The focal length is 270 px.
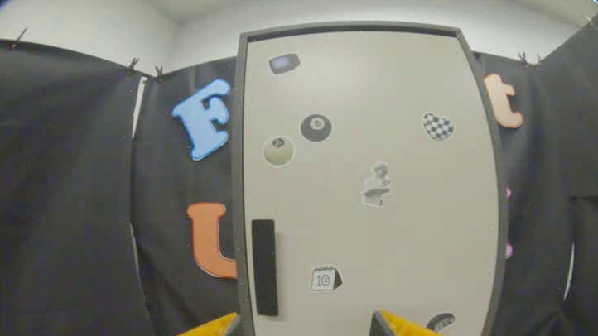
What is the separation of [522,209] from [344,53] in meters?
0.706

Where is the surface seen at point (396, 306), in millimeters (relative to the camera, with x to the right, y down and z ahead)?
(129, 201, 292)

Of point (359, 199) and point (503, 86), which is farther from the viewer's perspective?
point (503, 86)

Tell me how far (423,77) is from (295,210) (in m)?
0.286

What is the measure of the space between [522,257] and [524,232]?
0.290ft

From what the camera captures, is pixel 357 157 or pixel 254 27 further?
pixel 254 27

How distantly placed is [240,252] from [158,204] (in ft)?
2.359

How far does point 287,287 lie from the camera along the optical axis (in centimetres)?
32.4

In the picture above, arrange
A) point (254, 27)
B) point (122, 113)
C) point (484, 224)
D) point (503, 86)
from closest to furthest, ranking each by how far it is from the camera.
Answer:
point (484, 224) → point (503, 86) → point (122, 113) → point (254, 27)

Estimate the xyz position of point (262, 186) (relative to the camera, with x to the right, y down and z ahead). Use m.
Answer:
(-0.048, 0.028, 0.358)

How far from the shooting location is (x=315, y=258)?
32.6cm

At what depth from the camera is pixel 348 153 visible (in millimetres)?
346

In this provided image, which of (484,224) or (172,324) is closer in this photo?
(484,224)

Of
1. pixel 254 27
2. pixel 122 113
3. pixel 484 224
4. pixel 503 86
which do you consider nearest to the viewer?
pixel 484 224

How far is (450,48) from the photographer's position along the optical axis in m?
0.346

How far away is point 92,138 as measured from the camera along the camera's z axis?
840 millimetres

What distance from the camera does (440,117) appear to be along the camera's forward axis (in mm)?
331

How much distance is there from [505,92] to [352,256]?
0.826 metres

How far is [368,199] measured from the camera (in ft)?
1.079

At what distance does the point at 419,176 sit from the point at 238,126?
0.851ft

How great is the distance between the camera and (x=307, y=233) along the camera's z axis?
1.096ft

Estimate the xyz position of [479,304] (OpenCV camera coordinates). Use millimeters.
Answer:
(256, 201, 266)

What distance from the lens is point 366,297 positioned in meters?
0.302
